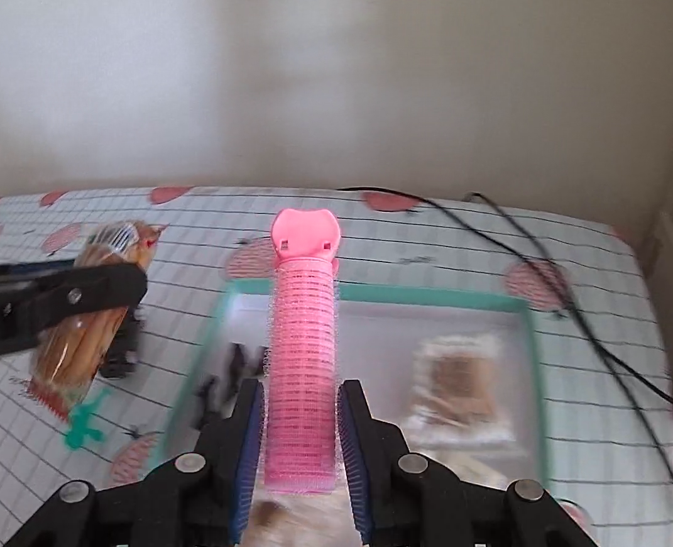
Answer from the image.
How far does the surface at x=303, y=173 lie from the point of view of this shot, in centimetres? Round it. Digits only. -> 50
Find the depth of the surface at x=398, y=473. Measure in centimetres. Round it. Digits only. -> 7
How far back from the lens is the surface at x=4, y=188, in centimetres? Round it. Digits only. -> 70
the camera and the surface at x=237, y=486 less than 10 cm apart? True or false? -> True.
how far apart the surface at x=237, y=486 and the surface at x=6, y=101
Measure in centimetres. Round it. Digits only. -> 87
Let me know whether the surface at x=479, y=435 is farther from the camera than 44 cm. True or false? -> False.
